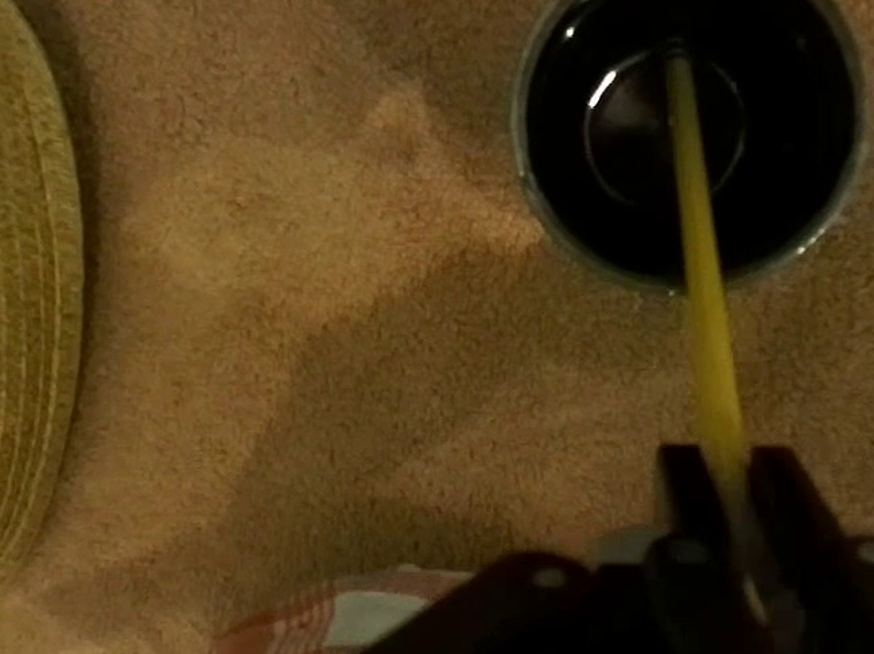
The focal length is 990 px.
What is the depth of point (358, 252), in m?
0.301
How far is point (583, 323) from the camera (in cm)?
30.2
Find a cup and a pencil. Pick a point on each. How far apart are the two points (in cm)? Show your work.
Cup: at (851, 111), depth ≈ 20.4 cm
Pencil: at (706, 298), depth ≈ 19.2 cm
Offset across the image ≈ 5.1 cm
Depth offset = 20.4 - 19.2 = 1.2 cm
Total distance = √(offset across the image² + depth offset²) = √(5.1² + 1.2²) = 5.2 cm
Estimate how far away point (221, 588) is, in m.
0.329
